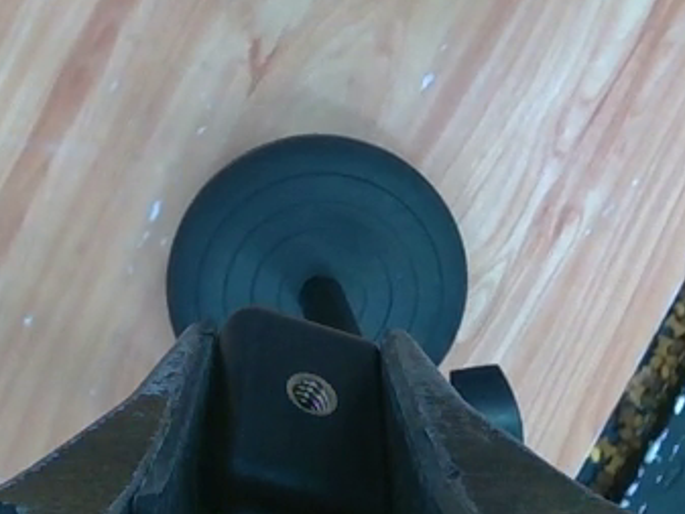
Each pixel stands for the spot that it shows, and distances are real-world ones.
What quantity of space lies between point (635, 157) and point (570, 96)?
0.125ft

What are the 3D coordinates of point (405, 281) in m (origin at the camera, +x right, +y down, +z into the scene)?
(0.024, 0.009, 0.341)

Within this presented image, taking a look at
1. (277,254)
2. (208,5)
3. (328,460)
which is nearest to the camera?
(328,460)

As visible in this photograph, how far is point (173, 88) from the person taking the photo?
0.36m

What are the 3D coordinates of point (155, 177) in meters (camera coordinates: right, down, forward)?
(-0.078, -0.033, 0.363)

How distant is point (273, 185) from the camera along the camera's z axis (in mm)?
338

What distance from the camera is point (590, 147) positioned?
0.38 meters

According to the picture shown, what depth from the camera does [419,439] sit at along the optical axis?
0.317ft

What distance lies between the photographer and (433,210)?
34.7 centimetres

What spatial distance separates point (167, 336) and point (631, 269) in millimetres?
198

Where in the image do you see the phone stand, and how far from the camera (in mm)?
(316, 236), 335 mm

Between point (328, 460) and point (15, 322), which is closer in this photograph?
point (328, 460)

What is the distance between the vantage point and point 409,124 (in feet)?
1.21

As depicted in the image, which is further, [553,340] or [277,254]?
[553,340]

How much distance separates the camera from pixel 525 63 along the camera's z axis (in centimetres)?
37.1

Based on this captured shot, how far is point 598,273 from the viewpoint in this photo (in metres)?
0.38

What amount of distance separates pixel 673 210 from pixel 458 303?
106mm

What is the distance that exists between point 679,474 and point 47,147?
303 millimetres
